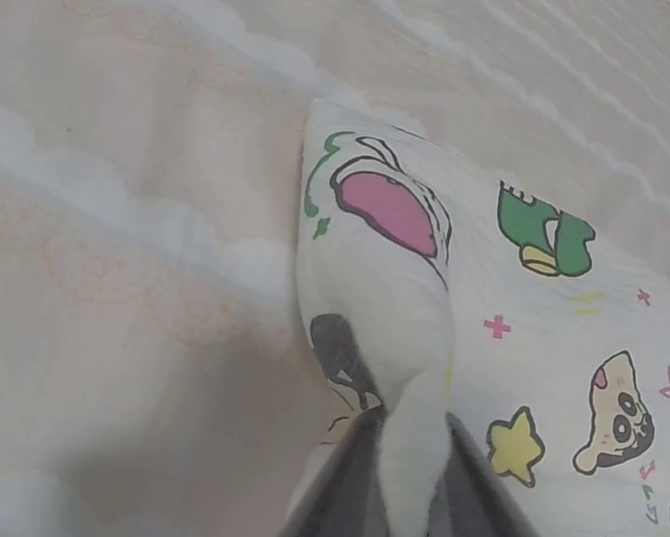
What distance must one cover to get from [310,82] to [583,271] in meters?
0.123

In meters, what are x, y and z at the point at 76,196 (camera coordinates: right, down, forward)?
(-0.070, -0.017, 0.109)

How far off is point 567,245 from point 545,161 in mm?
85

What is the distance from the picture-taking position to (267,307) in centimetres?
12.5

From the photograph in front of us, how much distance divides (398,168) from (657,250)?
0.734 ft

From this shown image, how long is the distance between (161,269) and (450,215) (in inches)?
3.28

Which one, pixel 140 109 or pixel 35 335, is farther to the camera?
pixel 140 109

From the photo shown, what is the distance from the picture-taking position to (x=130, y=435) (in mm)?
100

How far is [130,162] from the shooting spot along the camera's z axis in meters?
0.118

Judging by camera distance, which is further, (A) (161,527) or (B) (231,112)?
(B) (231,112)

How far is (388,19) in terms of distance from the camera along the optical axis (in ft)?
0.616

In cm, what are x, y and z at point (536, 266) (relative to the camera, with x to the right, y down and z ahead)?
(6.5, 0.1, 13.5)

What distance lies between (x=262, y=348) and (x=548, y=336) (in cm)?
8.5

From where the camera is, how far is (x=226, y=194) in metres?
0.129

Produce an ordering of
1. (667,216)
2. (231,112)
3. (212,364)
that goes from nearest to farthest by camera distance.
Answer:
1. (212,364)
2. (231,112)
3. (667,216)

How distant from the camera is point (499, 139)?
0.640 ft

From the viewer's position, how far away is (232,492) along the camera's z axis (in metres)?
0.106

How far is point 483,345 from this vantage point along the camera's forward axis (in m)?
0.120

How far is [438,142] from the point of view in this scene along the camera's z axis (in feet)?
0.576

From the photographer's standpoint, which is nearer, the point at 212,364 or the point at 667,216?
the point at 212,364

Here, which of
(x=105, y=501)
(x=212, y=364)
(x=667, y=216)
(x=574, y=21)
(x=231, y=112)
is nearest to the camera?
(x=105, y=501)

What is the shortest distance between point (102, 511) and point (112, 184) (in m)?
0.081

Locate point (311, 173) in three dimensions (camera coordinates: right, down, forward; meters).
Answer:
(-0.007, -0.027, 0.125)
